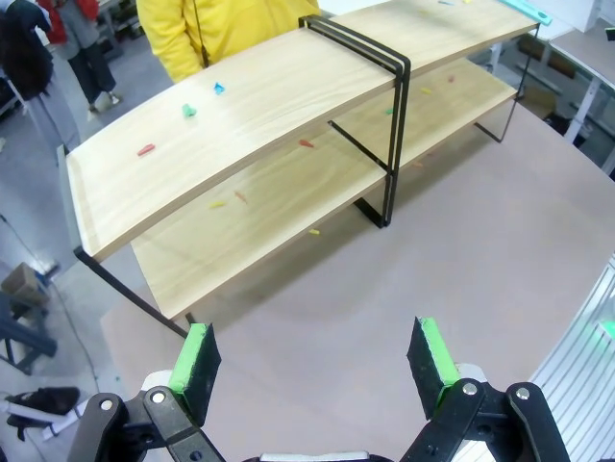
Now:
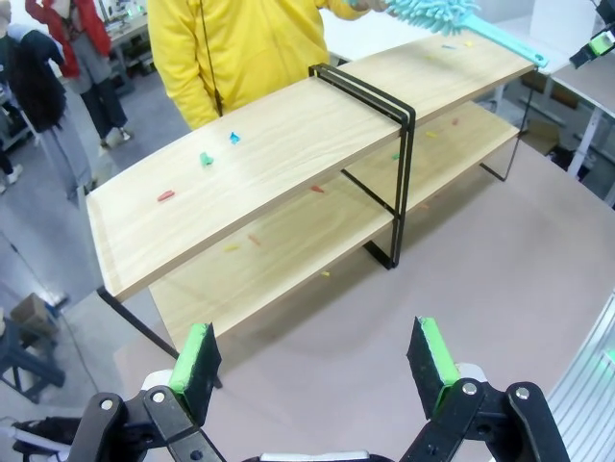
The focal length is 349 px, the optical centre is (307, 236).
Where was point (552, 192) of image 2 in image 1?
[549, 156]
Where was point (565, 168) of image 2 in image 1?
[562, 134]
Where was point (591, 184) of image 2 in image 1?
[588, 152]
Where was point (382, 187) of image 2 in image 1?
[375, 142]
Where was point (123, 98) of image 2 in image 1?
[112, 62]
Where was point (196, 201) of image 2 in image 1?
[177, 154]
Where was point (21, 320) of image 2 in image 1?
[12, 290]
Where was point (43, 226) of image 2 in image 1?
[32, 195]
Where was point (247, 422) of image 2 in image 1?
[235, 386]
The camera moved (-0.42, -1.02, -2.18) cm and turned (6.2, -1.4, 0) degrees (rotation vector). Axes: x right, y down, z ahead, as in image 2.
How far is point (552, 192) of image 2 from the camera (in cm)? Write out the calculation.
In image 1: (549, 156)
Lens distortion: too large to triangulate
Depth by eye ≈ 75.2 cm
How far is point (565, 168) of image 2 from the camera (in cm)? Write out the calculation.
In image 1: (562, 134)
Lens distortion: too large to triangulate
Depth by eye ≈ 176.2 cm
